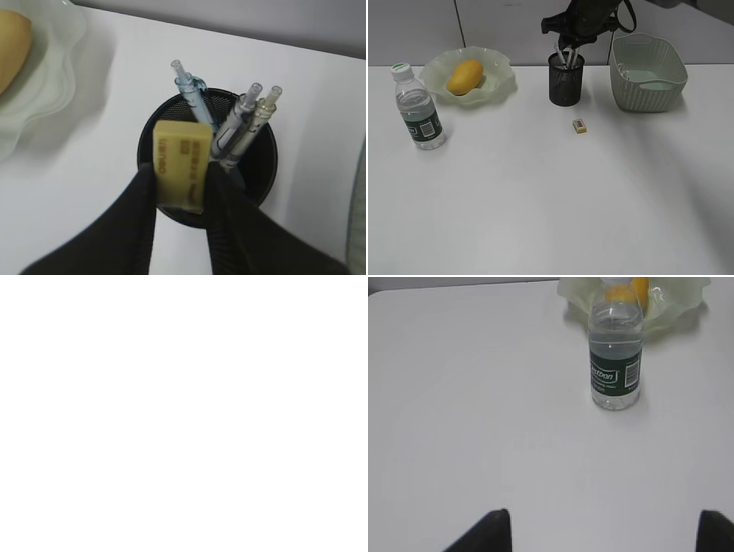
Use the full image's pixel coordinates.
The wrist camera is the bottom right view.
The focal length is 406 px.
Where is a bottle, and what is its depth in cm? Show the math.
Position in the image: (615, 346)
Opposite edges: (588, 329), (643, 332)
Size in the image = √((643 − 588)² + (332 − 329)²) = 55 px
Actual size ≈ 5.6 cm
Depth = focal length × actual size ÷ size in the image = 406 × 5.6 ÷ 55 = 41.3 cm
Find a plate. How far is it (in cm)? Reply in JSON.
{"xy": [679, 284], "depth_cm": 62.7}
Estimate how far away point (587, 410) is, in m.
0.48
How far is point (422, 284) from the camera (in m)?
0.68
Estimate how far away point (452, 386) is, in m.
0.52
